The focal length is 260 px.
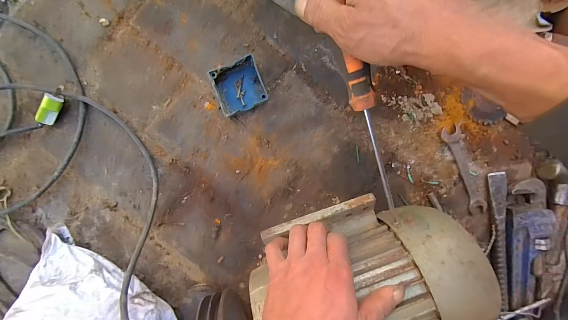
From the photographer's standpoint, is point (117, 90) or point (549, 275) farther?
point (549, 275)

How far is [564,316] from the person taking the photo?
46.7 centimetres

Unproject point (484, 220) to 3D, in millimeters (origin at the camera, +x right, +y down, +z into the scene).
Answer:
(386, 117, 501)

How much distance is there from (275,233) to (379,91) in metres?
0.309

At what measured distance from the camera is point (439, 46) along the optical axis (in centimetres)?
17.4

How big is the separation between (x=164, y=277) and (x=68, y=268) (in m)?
0.138

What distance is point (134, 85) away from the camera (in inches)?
16.60

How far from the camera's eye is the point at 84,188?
0.432m

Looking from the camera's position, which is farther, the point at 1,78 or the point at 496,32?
the point at 1,78

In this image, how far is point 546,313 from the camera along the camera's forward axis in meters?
0.479

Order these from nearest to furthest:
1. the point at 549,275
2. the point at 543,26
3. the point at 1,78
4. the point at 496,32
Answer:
the point at 496,32 → the point at 543,26 → the point at 1,78 → the point at 549,275

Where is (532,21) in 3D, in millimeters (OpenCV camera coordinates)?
(330, -183, 346)

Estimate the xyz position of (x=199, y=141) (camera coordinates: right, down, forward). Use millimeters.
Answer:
(-142, -31, 435)

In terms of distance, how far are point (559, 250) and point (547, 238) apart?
0.149 feet

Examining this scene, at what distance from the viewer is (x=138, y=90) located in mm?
422

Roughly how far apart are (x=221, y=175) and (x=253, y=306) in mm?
217

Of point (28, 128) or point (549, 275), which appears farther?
point (549, 275)

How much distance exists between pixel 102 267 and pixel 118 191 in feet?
0.387

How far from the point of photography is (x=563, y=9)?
44.5 cm

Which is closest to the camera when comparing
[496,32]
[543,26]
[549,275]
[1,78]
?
[496,32]

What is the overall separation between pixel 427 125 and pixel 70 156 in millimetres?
607

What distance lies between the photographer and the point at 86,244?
43.4cm

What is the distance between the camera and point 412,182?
18.86 inches
